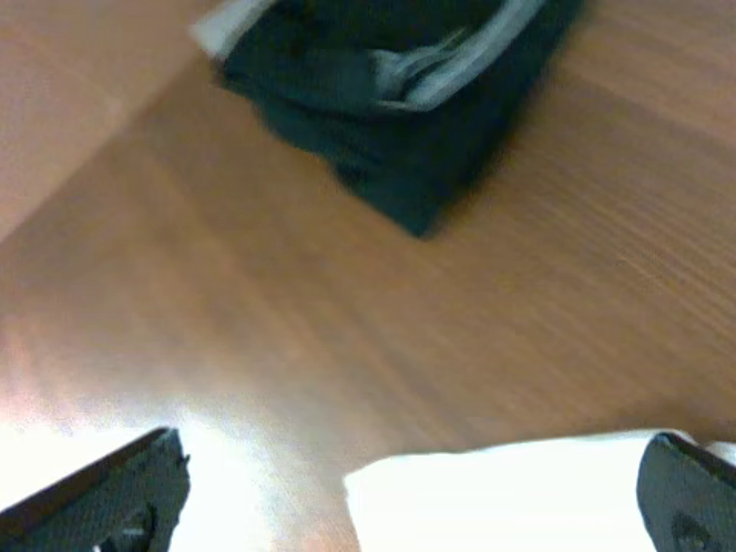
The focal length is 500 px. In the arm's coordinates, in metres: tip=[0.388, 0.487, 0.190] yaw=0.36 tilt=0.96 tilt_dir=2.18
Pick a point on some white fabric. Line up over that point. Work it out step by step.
White fabric: at (537, 496)
Going straight down, the gripper lands at: (538, 510)
Gap right in the image ≈ 0.000 m
Gap up in the image ≈ 0.006 m
Image right, in the arm's axes = (cos(yaw), sin(yaw)) = (cos(0.36), sin(0.36)) = (0.936, 0.352)
Image up, in the arm's axes = (-sin(yaw), cos(yaw)) = (-0.352, 0.936)
Move = gap right × image right + gap up × image up = 0.000 × (0.936, 0.352) + 0.006 × (-0.352, 0.936) = (-0.002, 0.006) m
Goal = tip + move = (0.388, 0.487) + (-0.002, 0.006) = (0.386, 0.493) m
Length of the move = √((-0.002)² + 0.006²) = 0.006 m
Lined up before moving (within 0.02 m)? 0.006 < 0.02, so yes
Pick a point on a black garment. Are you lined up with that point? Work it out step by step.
Black garment: at (405, 147)
Going straight down, the gripper lands at: (538, 510)
Gap right in the image ≈ -0.065 m
Gap up in the image ≈ 0.236 m
Image right, in the arm's axes = (cos(yaw), sin(yaw)) = (cos(0.36), sin(0.36)) = (0.936, 0.352)
Image up, in the arm's axes = (-sin(yaw), cos(yaw)) = (-0.352, 0.936)
Move = gap right × image right + gap up × image up = -0.065 × (0.936, 0.352) + 0.236 × (-0.352, 0.936) = (-0.144, 0.198) m
Goal = tip + move = (0.388, 0.487) + (-0.144, 0.198) = (0.244, 0.685) m
Length of the move = √((-0.144)² + 0.198²) = 0.245 m
Lined up (within 0.02 m)? 0.245 ≥ 0.02, so no
